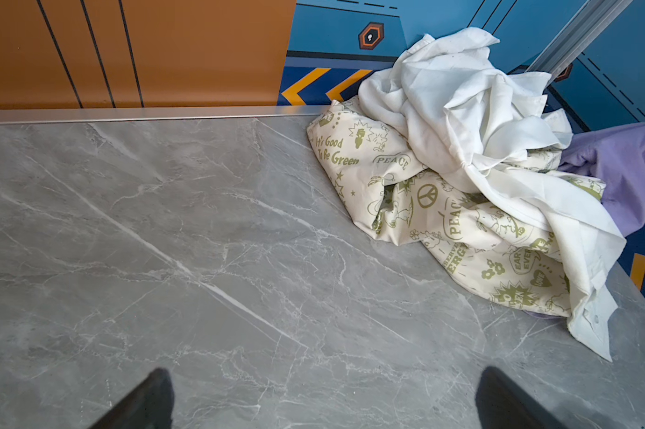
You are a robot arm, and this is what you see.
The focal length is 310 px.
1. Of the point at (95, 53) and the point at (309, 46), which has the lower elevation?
The point at (95, 53)
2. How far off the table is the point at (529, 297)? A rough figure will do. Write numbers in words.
Three centimetres
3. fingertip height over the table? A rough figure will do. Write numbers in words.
Twenty-five centimetres
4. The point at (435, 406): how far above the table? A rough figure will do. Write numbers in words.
Zero centimetres
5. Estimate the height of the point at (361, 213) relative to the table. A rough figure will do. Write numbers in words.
Three centimetres
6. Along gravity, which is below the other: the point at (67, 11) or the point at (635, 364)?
The point at (635, 364)
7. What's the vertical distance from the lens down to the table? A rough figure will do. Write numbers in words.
Thirty-six centimetres
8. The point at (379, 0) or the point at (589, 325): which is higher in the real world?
The point at (379, 0)
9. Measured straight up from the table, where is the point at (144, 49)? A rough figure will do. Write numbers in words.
Seven centimetres
